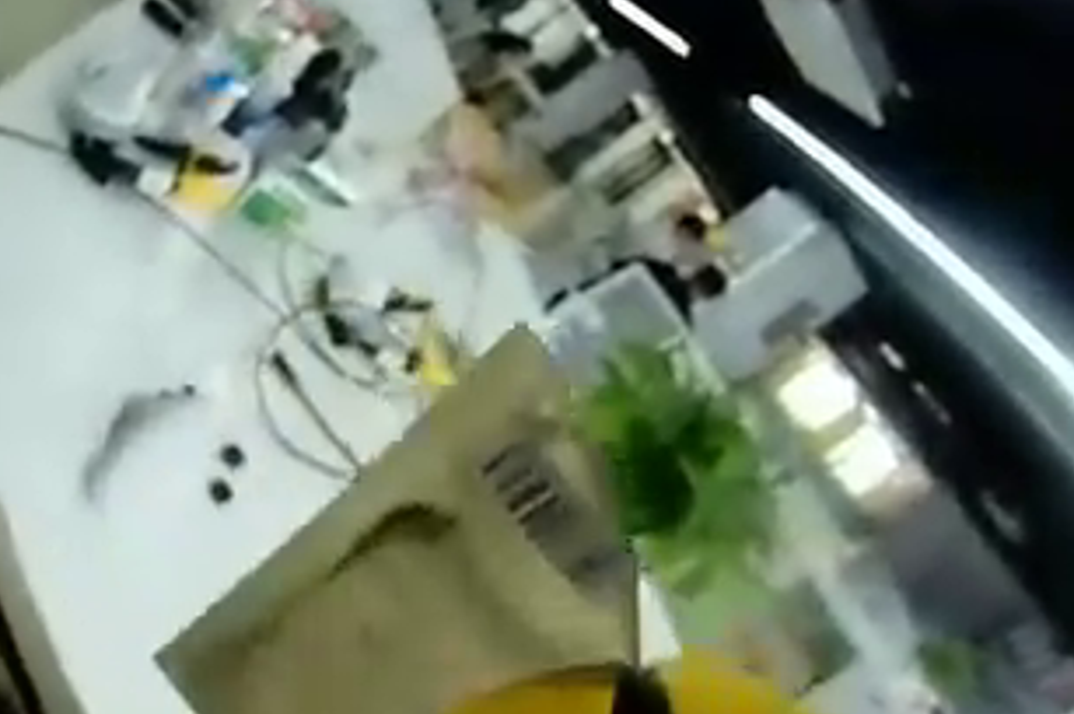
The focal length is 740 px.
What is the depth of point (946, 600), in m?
4.810
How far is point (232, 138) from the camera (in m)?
0.768
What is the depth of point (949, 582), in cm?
485.0
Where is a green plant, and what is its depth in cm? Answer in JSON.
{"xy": [690, 484], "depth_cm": 84.1}
